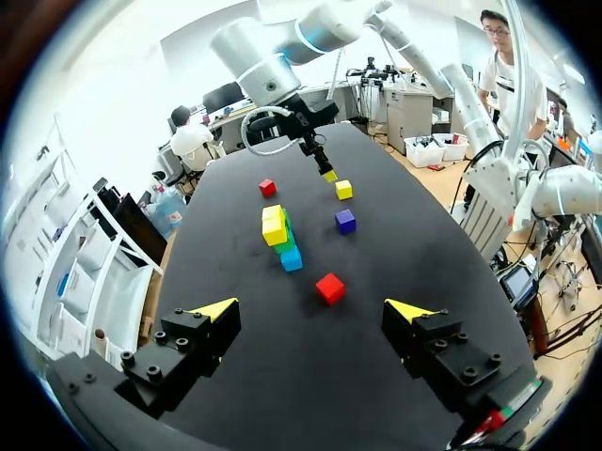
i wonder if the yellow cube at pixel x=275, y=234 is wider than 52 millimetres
No.

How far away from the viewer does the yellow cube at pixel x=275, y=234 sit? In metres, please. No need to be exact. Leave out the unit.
0.29

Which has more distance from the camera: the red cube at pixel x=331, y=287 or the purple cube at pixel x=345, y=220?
purple cube

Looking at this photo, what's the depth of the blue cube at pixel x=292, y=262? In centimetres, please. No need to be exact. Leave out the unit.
33

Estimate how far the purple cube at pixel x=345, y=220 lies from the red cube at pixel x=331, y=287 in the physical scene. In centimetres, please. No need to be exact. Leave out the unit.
13

